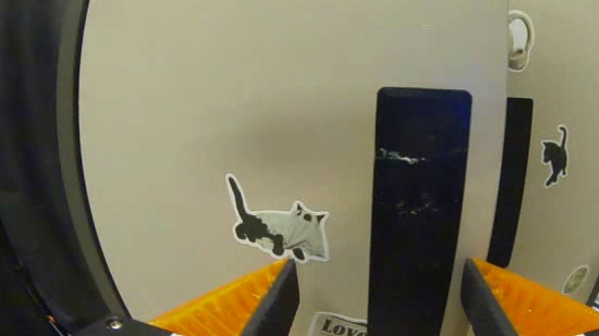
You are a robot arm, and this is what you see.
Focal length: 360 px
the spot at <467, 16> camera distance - 12 centimeters
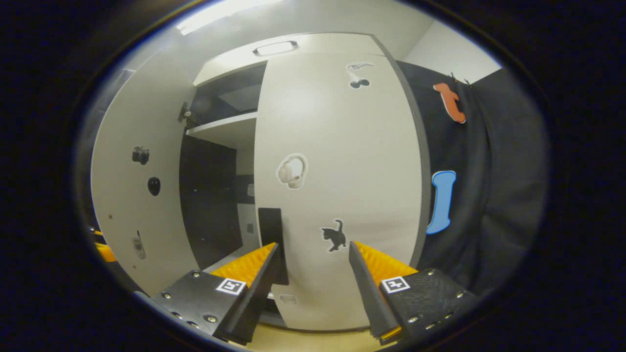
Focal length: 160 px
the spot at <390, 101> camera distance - 20 centimeters
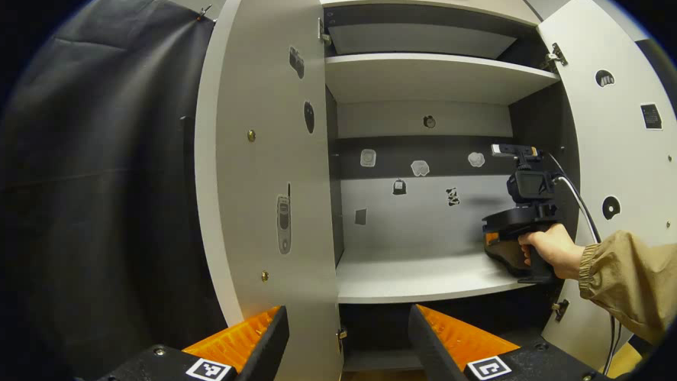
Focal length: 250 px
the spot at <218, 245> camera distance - 11 centimeters
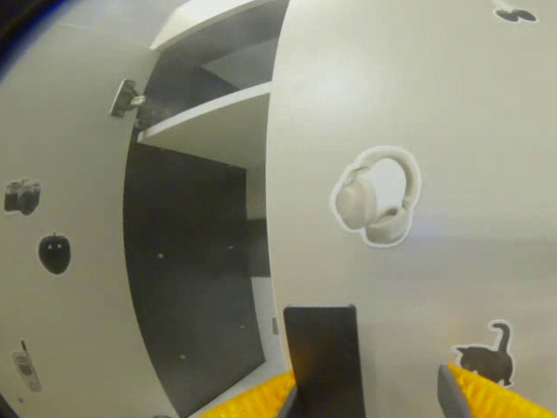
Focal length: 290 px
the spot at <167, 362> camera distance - 32 centimeters
